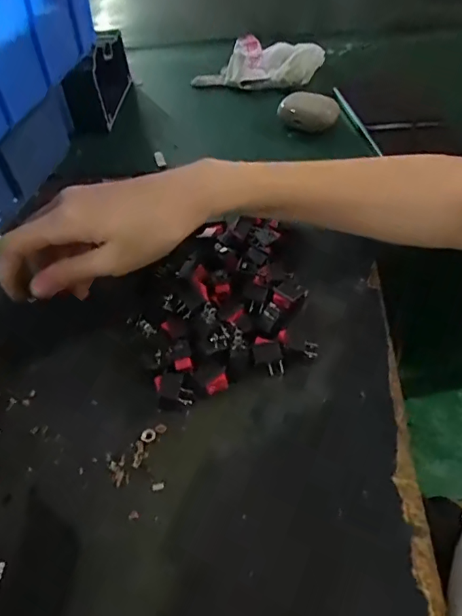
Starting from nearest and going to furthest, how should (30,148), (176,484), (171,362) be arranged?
(176,484) → (171,362) → (30,148)

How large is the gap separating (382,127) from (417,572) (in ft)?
1.820

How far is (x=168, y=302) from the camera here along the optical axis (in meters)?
0.335

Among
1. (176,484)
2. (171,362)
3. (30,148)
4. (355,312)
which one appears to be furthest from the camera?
(30,148)

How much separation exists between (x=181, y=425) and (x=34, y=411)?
9.8 cm

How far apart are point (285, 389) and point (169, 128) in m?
0.330

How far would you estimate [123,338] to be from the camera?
0.337m

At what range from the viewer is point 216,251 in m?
0.365

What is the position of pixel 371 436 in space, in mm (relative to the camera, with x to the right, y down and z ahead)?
(82, 74, 284)

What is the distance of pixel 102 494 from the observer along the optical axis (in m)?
0.276

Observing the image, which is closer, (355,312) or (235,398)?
(235,398)

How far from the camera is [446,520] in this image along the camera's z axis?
0.404 meters

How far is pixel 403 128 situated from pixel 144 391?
21.21 inches

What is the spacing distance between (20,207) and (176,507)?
305mm

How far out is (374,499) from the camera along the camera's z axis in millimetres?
260

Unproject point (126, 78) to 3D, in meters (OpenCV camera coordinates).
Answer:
(-0.120, -0.263, 0.560)

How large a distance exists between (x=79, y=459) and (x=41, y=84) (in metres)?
0.273

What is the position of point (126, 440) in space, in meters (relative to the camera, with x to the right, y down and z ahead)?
(-0.064, 0.080, 0.296)

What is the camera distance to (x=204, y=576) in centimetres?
24.5

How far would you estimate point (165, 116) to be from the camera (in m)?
0.522

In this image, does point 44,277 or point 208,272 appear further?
point 208,272

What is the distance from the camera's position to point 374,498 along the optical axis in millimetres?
260

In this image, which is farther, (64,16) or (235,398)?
(64,16)
